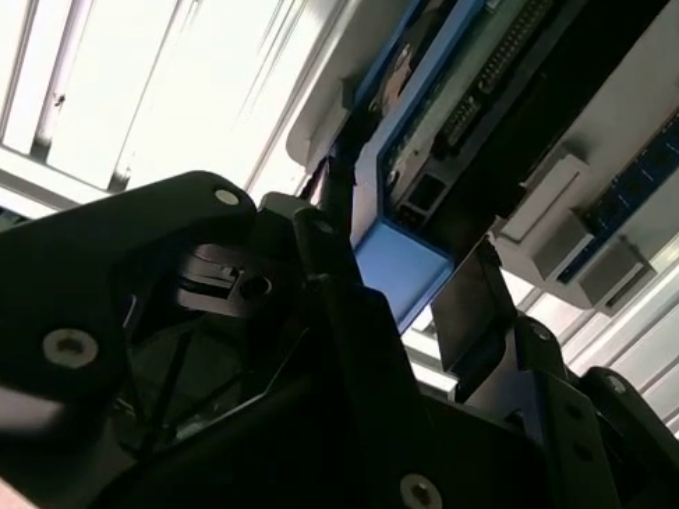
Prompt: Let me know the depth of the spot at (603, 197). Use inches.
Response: 11.2

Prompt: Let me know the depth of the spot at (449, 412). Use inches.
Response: 3.5

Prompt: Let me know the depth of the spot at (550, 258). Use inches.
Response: 11.5

